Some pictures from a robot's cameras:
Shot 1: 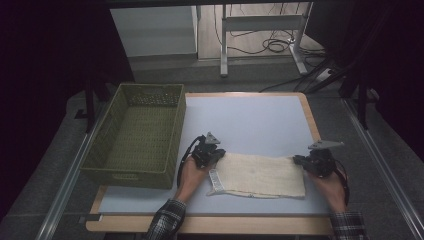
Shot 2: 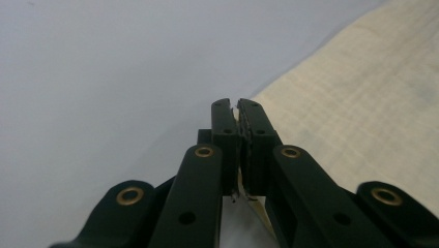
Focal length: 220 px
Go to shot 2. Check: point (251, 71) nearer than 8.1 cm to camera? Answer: no
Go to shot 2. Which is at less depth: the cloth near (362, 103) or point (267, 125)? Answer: point (267, 125)
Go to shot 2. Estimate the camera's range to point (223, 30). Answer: 15.8 cm
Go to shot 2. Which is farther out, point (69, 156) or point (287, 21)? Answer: point (287, 21)
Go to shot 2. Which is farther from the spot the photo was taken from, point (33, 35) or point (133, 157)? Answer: point (33, 35)
